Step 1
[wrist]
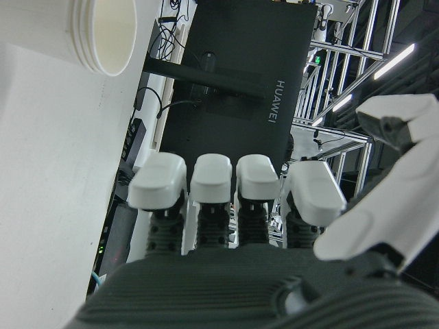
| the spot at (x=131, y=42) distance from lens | 301 mm |
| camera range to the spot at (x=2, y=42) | 305 mm |
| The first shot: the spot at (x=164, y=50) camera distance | 993 mm |
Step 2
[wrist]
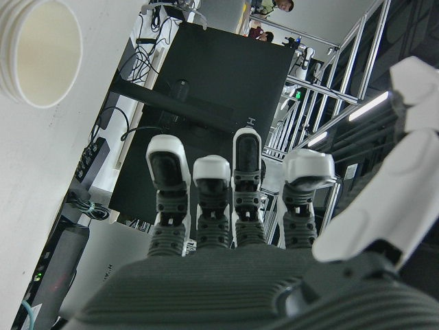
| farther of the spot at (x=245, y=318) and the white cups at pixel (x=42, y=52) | The white cups at pixel (x=42, y=52) |
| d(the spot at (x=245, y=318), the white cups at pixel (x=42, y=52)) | 265 mm |
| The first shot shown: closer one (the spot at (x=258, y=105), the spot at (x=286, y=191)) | The spot at (x=286, y=191) |
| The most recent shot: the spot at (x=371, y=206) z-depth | 90 mm |
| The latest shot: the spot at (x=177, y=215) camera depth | 179 mm |
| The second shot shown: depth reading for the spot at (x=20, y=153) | 431 mm |
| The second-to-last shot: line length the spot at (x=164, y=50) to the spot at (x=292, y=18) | 400 mm |
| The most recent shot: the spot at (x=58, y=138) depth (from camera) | 510 mm |
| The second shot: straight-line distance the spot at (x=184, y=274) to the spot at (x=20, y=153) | 423 mm |
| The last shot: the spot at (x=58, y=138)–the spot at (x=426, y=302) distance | 538 mm |
